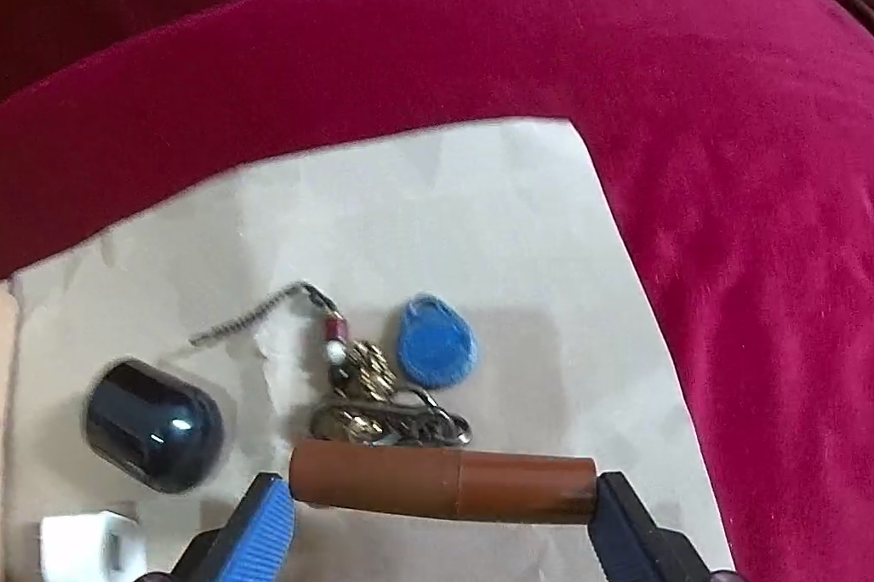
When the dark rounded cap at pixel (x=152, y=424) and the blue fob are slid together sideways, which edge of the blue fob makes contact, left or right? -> Left.
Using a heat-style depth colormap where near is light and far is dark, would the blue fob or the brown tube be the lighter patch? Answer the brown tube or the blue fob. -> The brown tube.
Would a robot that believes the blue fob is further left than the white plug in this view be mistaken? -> Yes.
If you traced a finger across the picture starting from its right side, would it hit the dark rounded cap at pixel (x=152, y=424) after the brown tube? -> Yes.
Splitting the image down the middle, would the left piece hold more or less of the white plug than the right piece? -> More.
